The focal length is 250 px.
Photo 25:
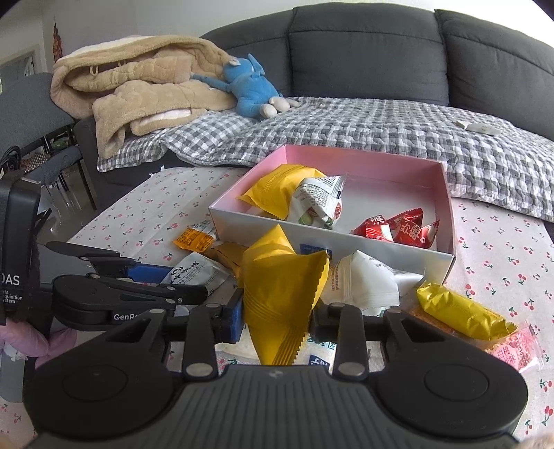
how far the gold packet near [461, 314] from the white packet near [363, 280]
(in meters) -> About 0.077 m
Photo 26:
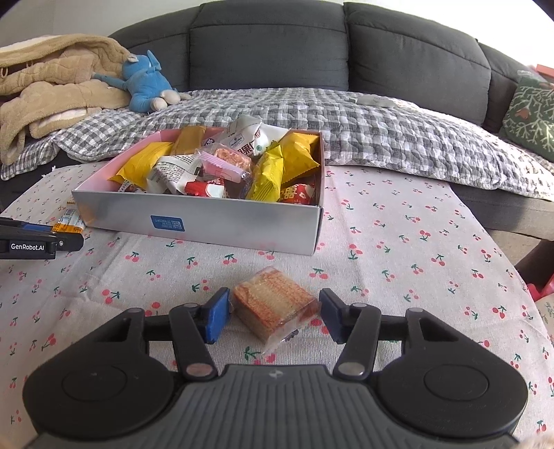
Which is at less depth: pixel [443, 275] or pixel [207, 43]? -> Pixel [443, 275]
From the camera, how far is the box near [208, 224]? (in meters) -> About 0.200 m
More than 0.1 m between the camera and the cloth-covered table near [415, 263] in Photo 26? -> Yes
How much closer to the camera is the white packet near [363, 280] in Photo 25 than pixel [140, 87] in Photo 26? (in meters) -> 0.439 m
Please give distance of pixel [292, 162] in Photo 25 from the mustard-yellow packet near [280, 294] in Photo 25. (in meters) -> About 0.330 m
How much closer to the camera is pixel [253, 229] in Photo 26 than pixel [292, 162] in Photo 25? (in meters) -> 0.218 m
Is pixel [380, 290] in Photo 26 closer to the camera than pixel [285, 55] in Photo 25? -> Yes
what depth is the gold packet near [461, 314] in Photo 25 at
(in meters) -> About 0.137 m
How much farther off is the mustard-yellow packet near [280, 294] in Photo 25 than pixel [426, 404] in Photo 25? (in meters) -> About 0.082 m
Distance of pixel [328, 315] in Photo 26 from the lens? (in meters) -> About 0.113 m
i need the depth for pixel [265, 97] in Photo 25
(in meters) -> About 0.708 m
